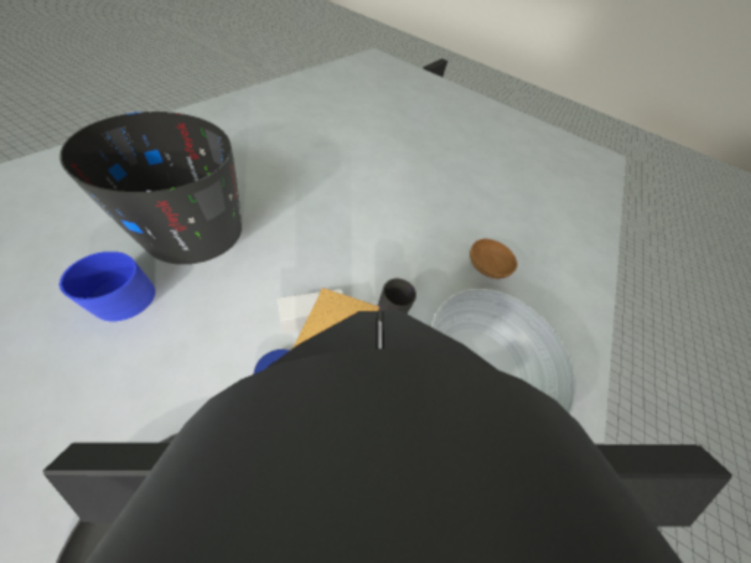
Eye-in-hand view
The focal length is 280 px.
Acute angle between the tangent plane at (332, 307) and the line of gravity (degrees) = 90 deg
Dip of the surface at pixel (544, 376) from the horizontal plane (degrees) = 56 deg
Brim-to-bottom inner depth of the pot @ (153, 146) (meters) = 0.16 metres
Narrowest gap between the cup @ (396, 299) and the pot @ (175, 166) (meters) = 0.27 metres
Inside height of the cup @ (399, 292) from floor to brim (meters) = 0.07 metres
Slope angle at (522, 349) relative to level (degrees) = 45 deg
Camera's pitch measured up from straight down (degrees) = 36 deg
